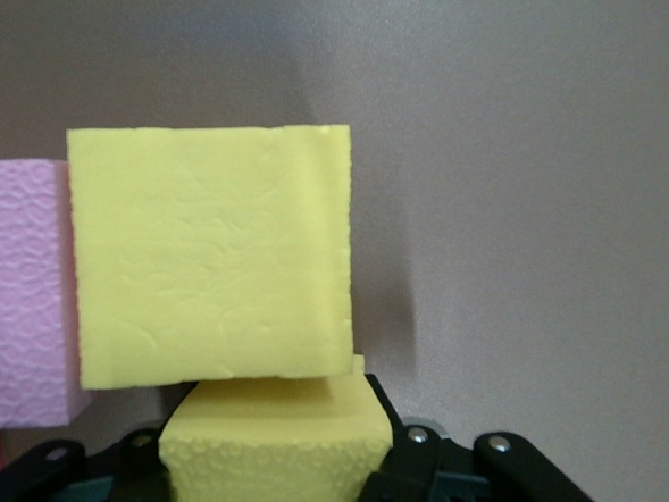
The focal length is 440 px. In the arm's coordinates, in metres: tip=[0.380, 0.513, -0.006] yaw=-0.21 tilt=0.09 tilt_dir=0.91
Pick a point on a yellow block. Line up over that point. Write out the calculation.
Yellow block: pixel (252, 440)
Spot straight below the gripper: (288, 391)
Error right in the image: about -0.006 m
Error up in the image: about 0.015 m (measured in the arm's xy plane; from this camera angle, the point appears below the landing spot)
Image right, in the arm's axes = (cos(yaw), sin(yaw)) = (cos(-0.21), sin(-0.21)) = (0.978, -0.208)
Image up, in the arm's axes = (-sin(yaw), cos(yaw)) = (0.208, 0.978)
Move = error right * image right + error up * image up = -0.006 * (0.978, -0.208) + 0.015 * (0.208, 0.978) = (-0.003, 0.016) m
New position = tip + move = (0.380, 0.513) + (-0.003, 0.016) = (0.377, 0.529) m
Length of the move = sqrt((-0.003)^2 + 0.016^2) = 0.016 m
Lined up to begin with (within 0.02 m)? 0.016 < 0.02, so yes
